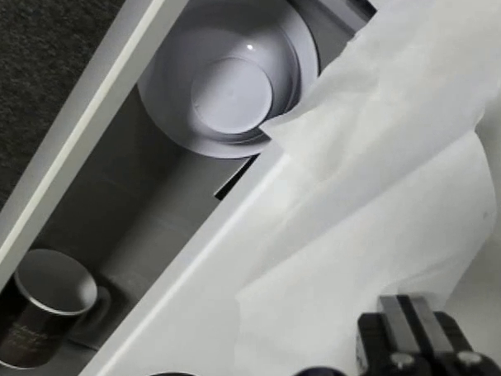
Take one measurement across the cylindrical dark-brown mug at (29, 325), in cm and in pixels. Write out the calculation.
Physical size ≈ 13.1 cm
Opposite edges: (3, 365), (74, 259)
Size in the image = √((74 - 3)² + (365 - 259)²) = 128 px
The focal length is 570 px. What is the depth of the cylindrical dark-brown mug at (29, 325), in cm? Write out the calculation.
Distance from the camera = focal length · physical size / size in the image = 570 · 13.1 / 128 = 58.3 cm
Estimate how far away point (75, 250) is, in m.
0.616
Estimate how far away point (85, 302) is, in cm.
60.8
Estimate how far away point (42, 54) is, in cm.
114.9
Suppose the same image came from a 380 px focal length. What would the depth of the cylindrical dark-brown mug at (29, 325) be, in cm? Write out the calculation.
Distance from the camera = focal length · physical size / size in the image = 380 · 13.1 / 128 = 38.9 cm
